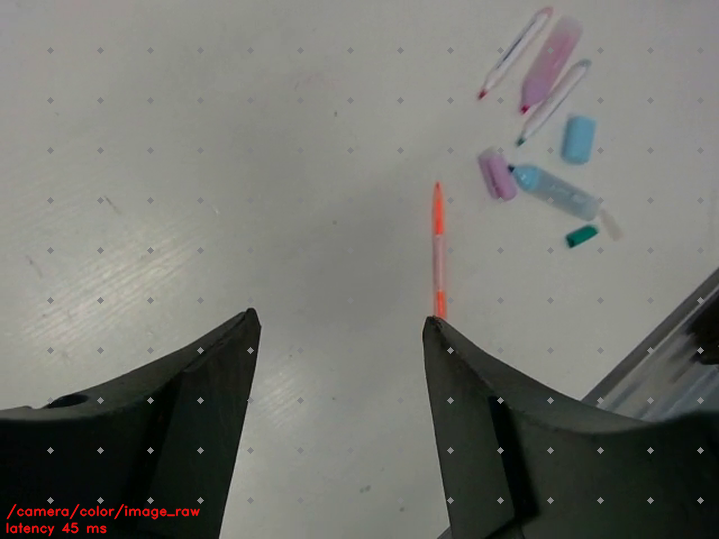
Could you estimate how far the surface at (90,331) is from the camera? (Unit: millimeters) 307 mm.
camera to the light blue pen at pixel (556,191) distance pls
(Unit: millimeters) 403 mm.
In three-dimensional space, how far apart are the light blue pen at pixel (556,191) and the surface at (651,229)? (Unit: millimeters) 134 mm.
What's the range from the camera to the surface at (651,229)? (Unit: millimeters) 452 mm.
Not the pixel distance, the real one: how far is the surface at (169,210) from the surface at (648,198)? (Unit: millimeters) 459 mm.
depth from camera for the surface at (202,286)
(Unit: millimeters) 328 mm.
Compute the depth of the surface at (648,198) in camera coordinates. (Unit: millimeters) 450 mm.
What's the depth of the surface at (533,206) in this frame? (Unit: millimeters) 409 mm.
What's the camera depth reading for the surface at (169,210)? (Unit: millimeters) 320 mm.
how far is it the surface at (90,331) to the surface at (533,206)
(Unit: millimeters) 380 mm.
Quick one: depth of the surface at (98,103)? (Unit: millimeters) 305 mm.
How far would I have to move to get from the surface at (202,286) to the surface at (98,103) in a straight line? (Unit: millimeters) 147 mm.
